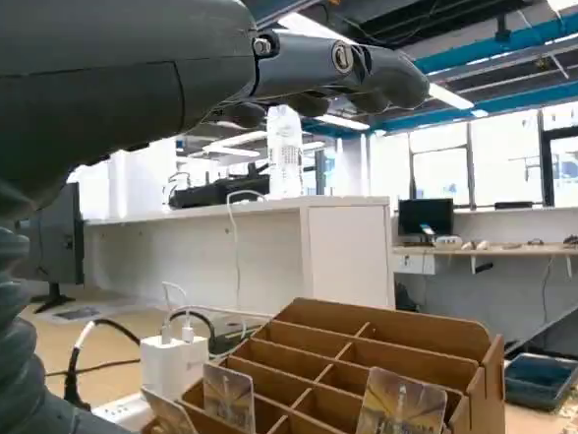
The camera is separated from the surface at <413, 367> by 27 centimeters.
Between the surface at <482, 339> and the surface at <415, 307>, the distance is 262 centimeters.
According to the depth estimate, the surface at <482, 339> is 27 centimeters from the camera.
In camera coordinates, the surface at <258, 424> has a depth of 27 centimeters.
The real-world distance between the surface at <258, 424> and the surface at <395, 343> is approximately 11 centimeters.
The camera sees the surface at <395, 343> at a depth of 31 centimeters.
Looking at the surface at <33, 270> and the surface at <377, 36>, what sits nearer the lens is the surface at <33, 270>.
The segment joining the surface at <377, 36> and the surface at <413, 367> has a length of 386 centimeters.
